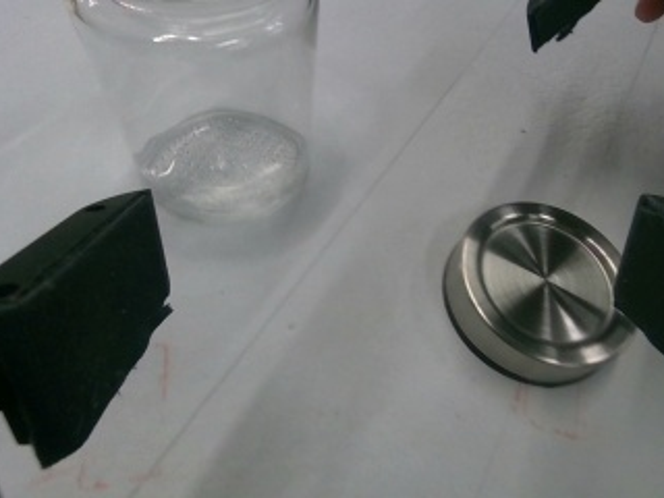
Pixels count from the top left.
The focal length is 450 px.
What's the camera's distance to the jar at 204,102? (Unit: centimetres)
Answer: About 22.8 centimetres
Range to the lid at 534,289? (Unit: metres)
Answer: About 0.165 metres
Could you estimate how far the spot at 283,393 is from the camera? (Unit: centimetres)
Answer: About 15.7 centimetres
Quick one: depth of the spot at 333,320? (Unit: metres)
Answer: About 0.172 metres
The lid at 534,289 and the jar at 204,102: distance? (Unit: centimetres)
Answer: About 17.6 centimetres
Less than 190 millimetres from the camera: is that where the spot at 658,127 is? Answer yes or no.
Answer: No
